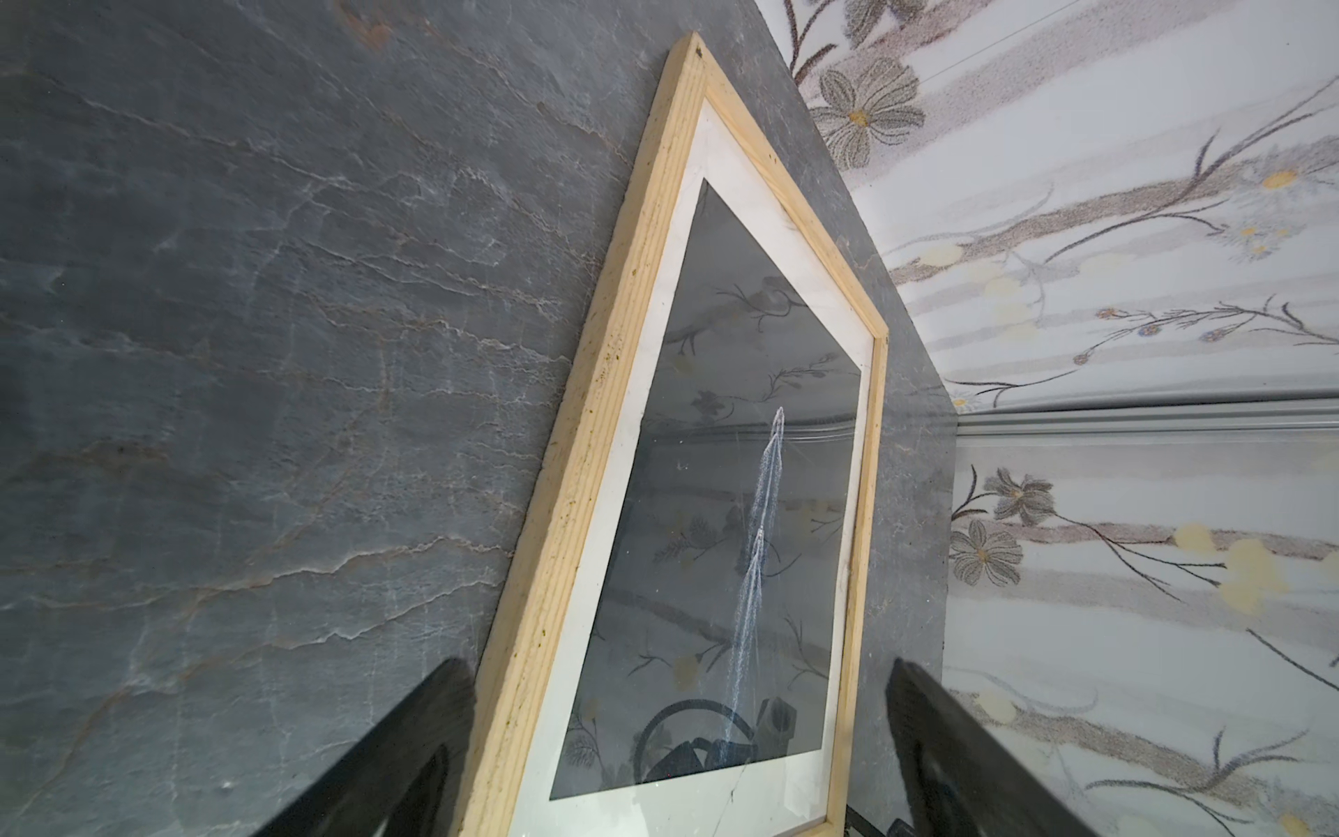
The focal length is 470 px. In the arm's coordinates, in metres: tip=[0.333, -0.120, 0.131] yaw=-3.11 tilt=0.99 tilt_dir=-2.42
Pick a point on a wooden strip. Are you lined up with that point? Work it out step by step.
Wooden strip: at (532, 608)
Where the gripper would land, going straight down: (430, 584)
Error right in the image ~ 0.032 m
Error up in the image ~ -0.012 m
Image right, in the arm's axes = (cos(yaw), sin(yaw)) = (cos(-3.11), sin(-3.11)) = (-1.000, -0.032)
Image up, in the arm's axes = (-sin(yaw), cos(yaw)) = (0.032, -1.000)
Move = error right * image right + error up * image up = 0.032 * (-1.000, -0.032) + (-0.012) * (0.032, -1.000) = (-0.032, 0.011) m
New position = tip + move = (0.333, -0.120) + (-0.032, 0.011) = (0.301, -0.109) m
Length of the move = sqrt((-0.032)**2 + 0.011**2) = 0.034 m
Lined up (within 0.02 m)? 0.034 >= 0.02, so no
